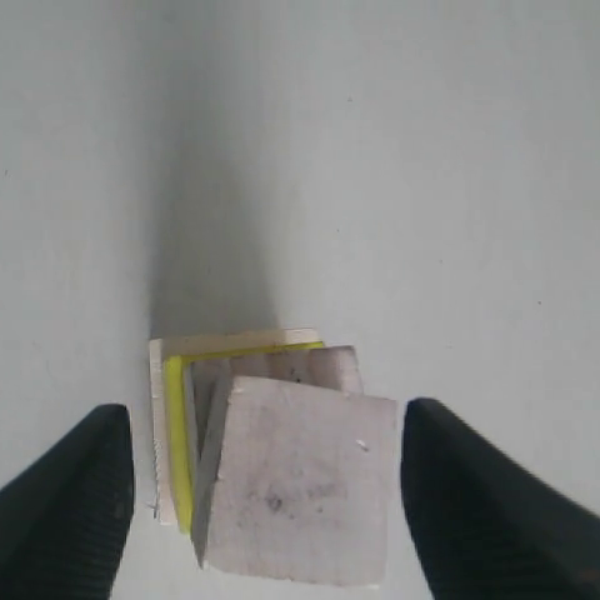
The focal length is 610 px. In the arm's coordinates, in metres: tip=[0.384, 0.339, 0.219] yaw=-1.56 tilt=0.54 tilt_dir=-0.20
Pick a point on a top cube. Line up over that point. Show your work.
Top cube: at (294, 481)
Spot straight below the gripper: (256, 442)
Gap right in the picture ≈ 0.008 m
Gap up in the picture ≈ -0.009 m
Picture right, in the arm's axes = (cos(yaw), sin(yaw)) = (cos(-1.56), sin(-1.56)) = (0.011, -1.000)
Picture up, in the arm's axes = (-sin(yaw), cos(yaw)) = (1.000, 0.011)
Move = gap right × picture right + gap up × picture up = 0.008 × (0.011, -1.000) + (-0.009) × (1.000, 0.011) = (-0.009, -0.008) m
Goal = tip + move = (0.384, 0.339) + (-0.009, -0.008) = (0.375, 0.331) m
Distance to move = √((-0.009)² + (-0.008)²) = 0.012 m
Lined up before the move (within 0.02 m)? 0.012 < 0.02, so yes
